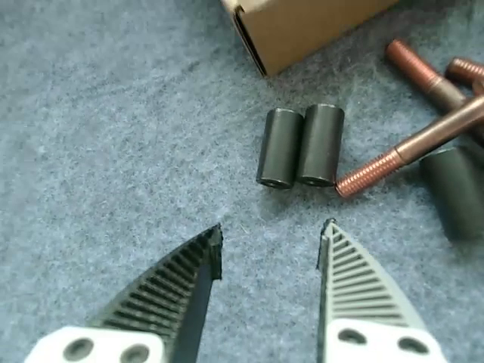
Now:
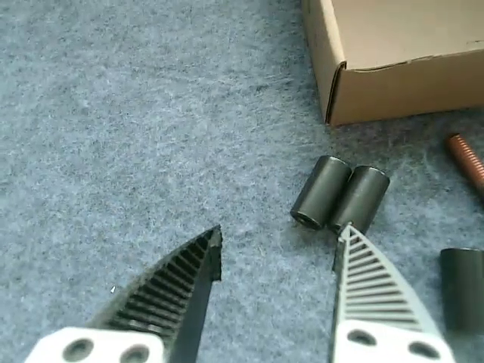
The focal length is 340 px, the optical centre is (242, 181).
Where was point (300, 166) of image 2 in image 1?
[255, 131]
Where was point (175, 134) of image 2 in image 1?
[130, 146]
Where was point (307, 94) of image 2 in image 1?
[238, 54]
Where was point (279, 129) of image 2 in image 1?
[223, 101]
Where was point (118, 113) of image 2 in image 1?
[73, 147]
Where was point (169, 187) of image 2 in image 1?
[142, 200]
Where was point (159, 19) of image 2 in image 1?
[78, 38]
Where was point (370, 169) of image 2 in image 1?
[319, 106]
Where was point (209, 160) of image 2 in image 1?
[168, 159]
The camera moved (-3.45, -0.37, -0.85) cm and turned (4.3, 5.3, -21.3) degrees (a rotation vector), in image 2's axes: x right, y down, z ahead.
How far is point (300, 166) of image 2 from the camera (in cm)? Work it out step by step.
Match in image 1: (255, 131)
Lens distortion: small
With the camera's turn undone = (255, 131) rotated by (-4.3, -5.3, 21.3) degrees = (237, 159)
Disparity in x = 237 - 300 = -63 px
Pixels from centre = 237 - 242 = -5 px
Depth = (focal length * move right - pixels from centre * move ahead) / disparity = (340 * (-3.45) - (-5) * (-0.85)) / (-63) = (-1173 - 4.25) / (-63) = -1177.25 / (-63) = 18.7 cm
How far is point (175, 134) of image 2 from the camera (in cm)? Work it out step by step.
Match in image 1: (130, 146)
Lens distortion: small
With the camera's turn undone = (130, 146) rotated by (-4.3, -5.3, 21.3) degrees = (112, 125)
Disparity in x = 112 - 175 = -63 px
Pixels from centre = 112 - 242 = -130 px
Depth = (focal length * move right - pixels from centre * move ahead) / disparity = (340 * (-3.45) - (-130) * (-0.85)) / (-63) = (-1173 - 110.5) / (-63) = -1283.5 / (-63) = 20.4 cm
